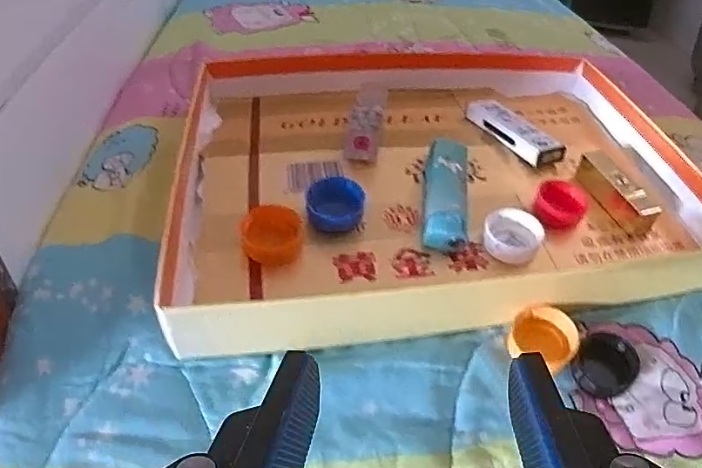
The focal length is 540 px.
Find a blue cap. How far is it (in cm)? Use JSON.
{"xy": [333, 200], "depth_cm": 28.1}
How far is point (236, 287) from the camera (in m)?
0.24
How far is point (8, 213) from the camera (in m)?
0.21
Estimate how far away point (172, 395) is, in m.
0.19
